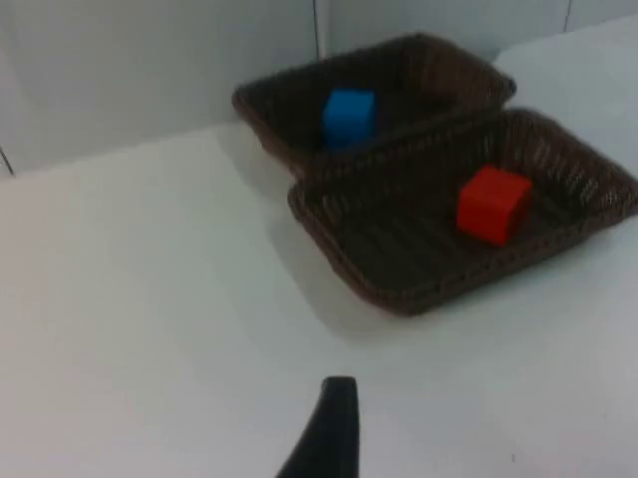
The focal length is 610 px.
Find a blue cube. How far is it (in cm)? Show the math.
Pixel: (349, 114)
Opposite edges: (323, 119), (374, 119)
Apparent size = 374 - 323 = 51 px
True size: about 5.6 cm
Depth = focal length * true size / apparent size = 610 * 5.6 / 51 = 67.0 cm
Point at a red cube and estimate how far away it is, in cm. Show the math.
Pixel: (494, 199)
Opposite edges: (480, 238), (505, 171)
Apparent size = sqrt((505 - 480)^2 + (238 - 171)^2) = 72 px
True size: about 6.6 cm
Depth = focal length * true size / apparent size = 610 * 6.6 / 72 = 55.9 cm
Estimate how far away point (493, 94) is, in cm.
71.0
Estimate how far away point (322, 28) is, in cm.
77.0
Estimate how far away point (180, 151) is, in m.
0.75
